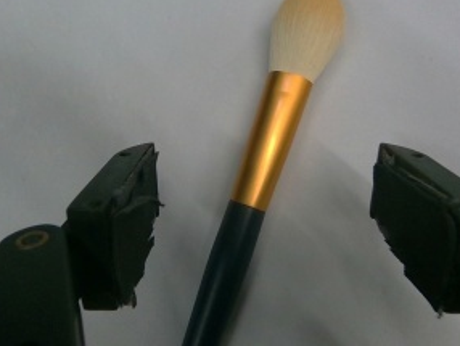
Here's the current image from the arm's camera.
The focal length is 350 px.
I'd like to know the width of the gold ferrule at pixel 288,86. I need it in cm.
about 1.3cm
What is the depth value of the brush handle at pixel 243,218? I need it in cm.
about 11.0cm
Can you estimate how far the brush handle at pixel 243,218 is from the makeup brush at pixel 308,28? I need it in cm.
about 6.6cm
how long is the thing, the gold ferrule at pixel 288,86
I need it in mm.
about 45mm
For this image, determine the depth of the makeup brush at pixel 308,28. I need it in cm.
about 11.7cm
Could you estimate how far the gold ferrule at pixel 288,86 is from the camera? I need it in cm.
about 11.7cm
